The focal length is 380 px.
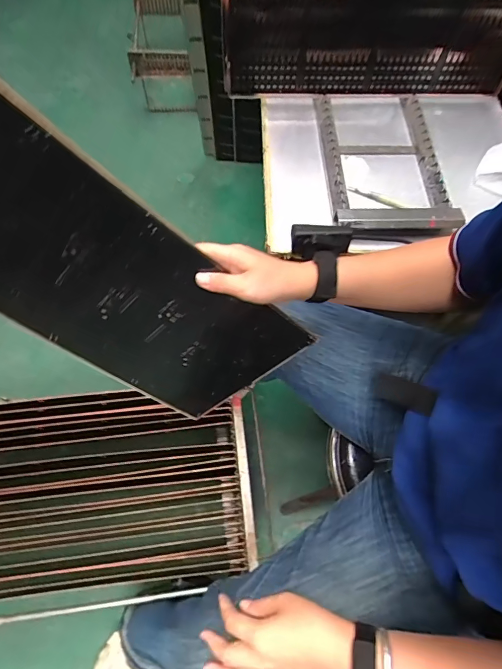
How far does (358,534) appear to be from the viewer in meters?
0.490

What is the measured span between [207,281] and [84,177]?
152mm

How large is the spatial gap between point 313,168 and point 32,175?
0.542 meters

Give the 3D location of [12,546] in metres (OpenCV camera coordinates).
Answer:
(-0.410, 0.364, 0.661)

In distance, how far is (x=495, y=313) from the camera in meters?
0.326

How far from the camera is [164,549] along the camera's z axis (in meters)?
0.653

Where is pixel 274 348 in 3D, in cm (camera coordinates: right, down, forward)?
(3.1, 1.8, 51.0)

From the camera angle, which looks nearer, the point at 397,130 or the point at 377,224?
the point at 377,224

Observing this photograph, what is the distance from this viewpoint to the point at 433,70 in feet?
2.354

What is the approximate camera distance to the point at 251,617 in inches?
16.44

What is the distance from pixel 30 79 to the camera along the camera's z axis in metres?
1.465

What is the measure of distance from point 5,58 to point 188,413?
1.680 m

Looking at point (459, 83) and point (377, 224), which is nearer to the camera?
point (377, 224)

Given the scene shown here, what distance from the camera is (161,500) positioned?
27.42 inches

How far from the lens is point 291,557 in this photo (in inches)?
19.68

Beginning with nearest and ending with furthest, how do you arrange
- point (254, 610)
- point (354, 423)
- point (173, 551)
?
point (254, 610), point (354, 423), point (173, 551)

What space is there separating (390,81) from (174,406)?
0.715 m

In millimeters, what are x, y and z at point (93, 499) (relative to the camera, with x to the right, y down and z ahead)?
(-284, 298, 695)

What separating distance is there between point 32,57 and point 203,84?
0.864m

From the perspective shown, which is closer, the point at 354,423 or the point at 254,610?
the point at 254,610

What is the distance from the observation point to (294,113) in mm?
735

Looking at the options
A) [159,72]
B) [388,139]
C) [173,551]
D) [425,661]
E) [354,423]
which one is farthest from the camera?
[159,72]

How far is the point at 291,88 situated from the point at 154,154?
2.806ft
